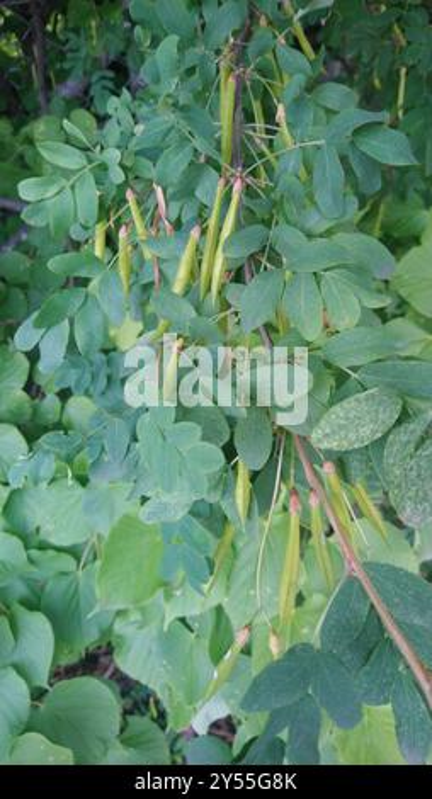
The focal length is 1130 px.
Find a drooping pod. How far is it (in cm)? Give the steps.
Pixel: (289, 568)
Endpoints: (284, 638), (296, 493)
Apparent size = √((296 - 284)² + (638 - 493)²) = 145 px
Physical size ≈ 4.6 cm
Distance from the camera = focal length · physical size / apparent size = 1130 · 4.6 / 145 = 35.8 cm
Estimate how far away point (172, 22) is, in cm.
38.8
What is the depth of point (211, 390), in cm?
34.2
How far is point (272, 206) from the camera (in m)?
0.38
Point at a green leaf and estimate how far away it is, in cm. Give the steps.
Pixel: (130, 565)
Endpoints: (118, 607), (140, 522)
Apparent size = √((140 - 118)² + (607 - 522)²) = 88 px
Physical size ≈ 3.8 cm
Distance from the camera = focal length · physical size / apparent size = 1130 · 3.8 / 88 = 48.8 cm
